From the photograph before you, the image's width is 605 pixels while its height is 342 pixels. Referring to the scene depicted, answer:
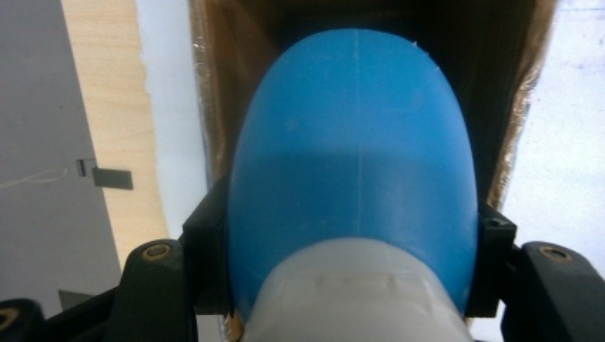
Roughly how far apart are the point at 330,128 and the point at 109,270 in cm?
142.7

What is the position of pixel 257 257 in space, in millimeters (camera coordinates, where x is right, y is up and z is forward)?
(-10, -19, 68)

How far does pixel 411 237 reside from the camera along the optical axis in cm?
6.4

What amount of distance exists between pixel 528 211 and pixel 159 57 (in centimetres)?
34.4

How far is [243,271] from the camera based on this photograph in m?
0.070

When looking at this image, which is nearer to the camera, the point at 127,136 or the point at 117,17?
the point at 117,17

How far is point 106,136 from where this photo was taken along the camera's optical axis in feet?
1.031

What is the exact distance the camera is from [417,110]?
0.232 ft

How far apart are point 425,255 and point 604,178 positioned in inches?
11.00

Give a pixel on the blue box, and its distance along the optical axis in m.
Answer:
[214, 86], 0.101 m

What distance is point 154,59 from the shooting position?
0.269m

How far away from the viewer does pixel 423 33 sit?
0.221 meters

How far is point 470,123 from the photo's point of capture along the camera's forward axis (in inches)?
4.52

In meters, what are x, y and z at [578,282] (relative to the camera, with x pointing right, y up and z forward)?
(0.053, -0.022, 0.059)

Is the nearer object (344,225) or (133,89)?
(344,225)

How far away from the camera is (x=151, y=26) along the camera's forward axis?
261 millimetres

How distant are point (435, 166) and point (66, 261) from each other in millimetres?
1555

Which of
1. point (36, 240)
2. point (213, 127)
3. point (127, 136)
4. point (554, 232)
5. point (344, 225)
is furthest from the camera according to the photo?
point (36, 240)
